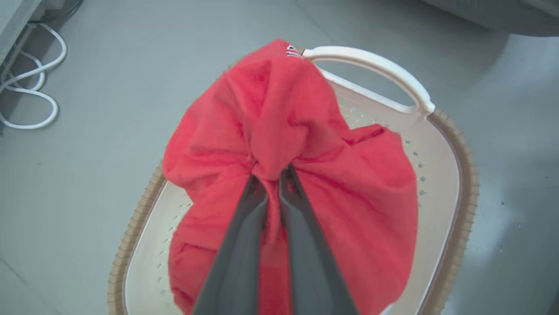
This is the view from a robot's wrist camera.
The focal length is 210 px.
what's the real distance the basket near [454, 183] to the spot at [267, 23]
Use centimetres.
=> About 36.1 centimetres.
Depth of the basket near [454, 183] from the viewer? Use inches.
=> About 6.5 inches.
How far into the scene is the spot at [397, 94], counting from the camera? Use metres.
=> About 0.326 metres.
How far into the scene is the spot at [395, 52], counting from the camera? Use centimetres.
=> About 33.8 centimetres.
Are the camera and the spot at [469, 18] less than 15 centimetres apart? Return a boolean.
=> False
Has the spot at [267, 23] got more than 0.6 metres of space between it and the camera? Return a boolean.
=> False
